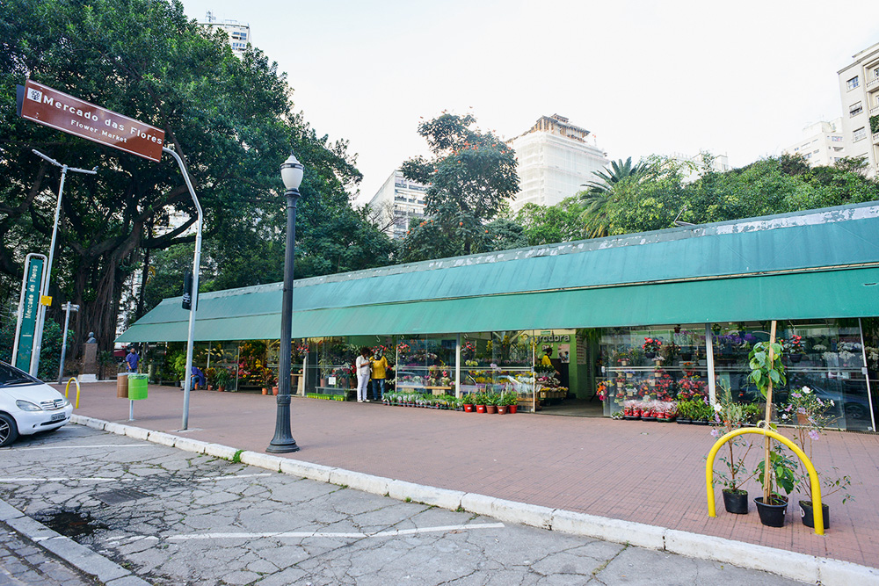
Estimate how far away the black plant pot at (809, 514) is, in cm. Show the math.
Opposite edges: (800, 514), (829, 514)
Physical size ≈ 26.4 cm
Size in the image = 829 - 800 = 29 px
Focal length ≈ 490 px
Depth = focal length × physical size / size in the image = 490 × 26.4 / 29 = 446.1 cm
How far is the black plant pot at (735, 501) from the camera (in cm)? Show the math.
Opposite edges: (723, 501), (748, 501)
Physical size ≈ 24.4 cm
Size in the image = 748 - 723 = 25 px
Depth = focal length × physical size / size in the image = 490 × 24.4 / 25 = 478.2 cm
